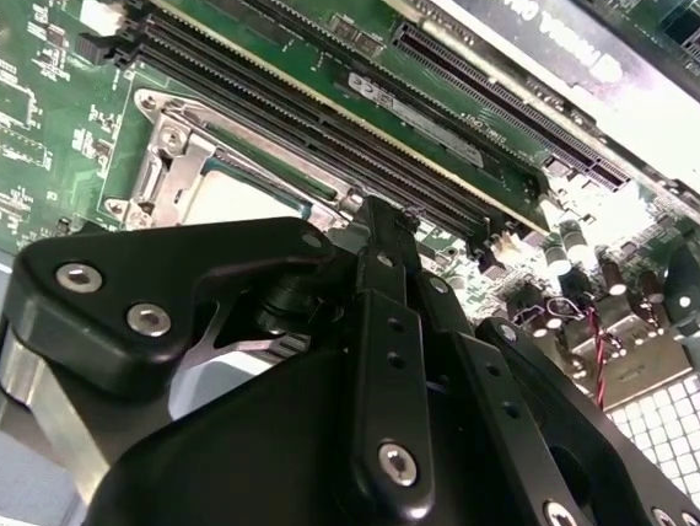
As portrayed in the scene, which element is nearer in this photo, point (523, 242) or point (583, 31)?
point (583, 31)

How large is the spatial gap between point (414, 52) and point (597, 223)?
0.319 feet

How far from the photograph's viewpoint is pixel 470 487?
2.91 inches

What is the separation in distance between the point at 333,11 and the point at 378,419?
118 millimetres

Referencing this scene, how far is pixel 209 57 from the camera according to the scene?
0.147m

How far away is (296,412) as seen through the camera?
0.238 feet

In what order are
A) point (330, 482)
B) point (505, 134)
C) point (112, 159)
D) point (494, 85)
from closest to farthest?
point (330, 482) → point (494, 85) → point (505, 134) → point (112, 159)

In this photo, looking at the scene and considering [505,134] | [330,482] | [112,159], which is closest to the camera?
[330,482]

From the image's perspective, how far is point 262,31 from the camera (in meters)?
0.125

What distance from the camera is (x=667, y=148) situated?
0.082 m

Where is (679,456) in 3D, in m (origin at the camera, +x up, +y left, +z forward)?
(-0.067, -0.115, 0.170)

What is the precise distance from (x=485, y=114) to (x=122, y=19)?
0.111 m

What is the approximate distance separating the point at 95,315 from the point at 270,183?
11.9 cm

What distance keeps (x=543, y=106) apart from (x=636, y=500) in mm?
66

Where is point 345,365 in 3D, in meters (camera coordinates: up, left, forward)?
(-0.018, 0.001, 0.085)

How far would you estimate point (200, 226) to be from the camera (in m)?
0.095

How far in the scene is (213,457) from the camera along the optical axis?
0.060 m

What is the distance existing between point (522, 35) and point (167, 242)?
6.8 cm

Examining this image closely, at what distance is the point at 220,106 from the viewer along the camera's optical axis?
0.164 metres

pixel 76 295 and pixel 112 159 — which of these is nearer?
pixel 76 295

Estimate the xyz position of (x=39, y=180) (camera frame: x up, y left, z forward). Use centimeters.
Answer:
(3.4, 12.7, 19.5)

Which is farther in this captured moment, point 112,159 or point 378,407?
point 112,159

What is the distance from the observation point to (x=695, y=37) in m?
0.125
